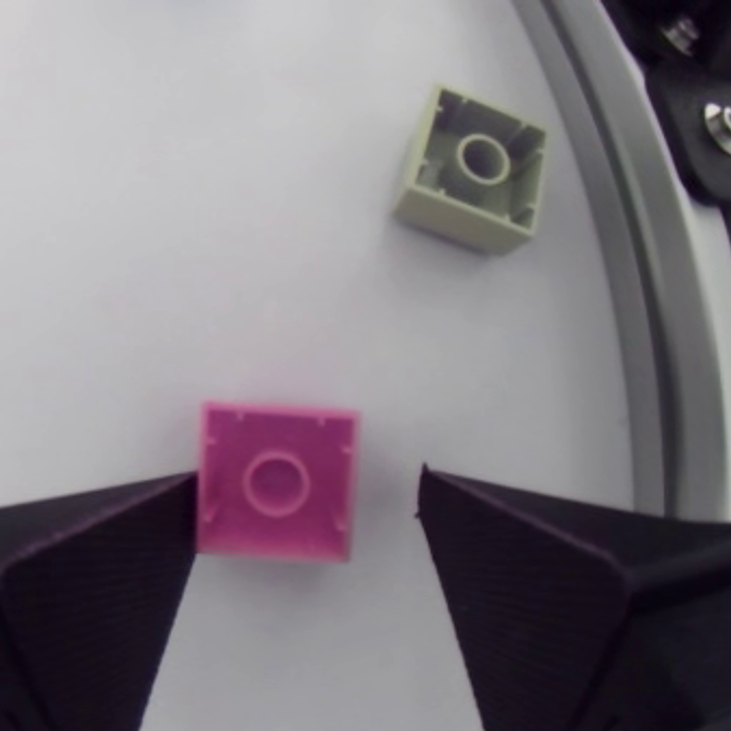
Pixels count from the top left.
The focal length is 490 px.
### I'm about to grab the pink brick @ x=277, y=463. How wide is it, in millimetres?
My estimate is 32 mm.

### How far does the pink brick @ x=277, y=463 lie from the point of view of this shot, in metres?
0.101 m.

